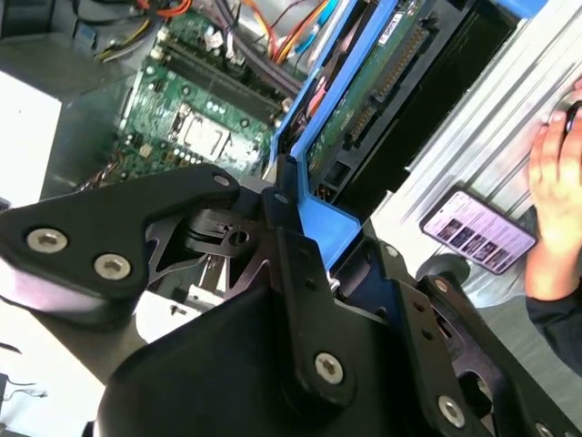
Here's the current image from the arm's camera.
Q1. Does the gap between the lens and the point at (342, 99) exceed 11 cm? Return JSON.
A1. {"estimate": true}

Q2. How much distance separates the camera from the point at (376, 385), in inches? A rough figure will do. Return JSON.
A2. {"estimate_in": 3}

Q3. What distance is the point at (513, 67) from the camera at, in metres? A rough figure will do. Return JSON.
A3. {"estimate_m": 0.41}

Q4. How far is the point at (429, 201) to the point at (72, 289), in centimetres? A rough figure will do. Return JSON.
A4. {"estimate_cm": 49}

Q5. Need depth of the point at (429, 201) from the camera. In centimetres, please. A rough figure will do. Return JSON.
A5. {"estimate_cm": 49}

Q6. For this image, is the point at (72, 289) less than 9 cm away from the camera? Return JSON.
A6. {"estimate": true}

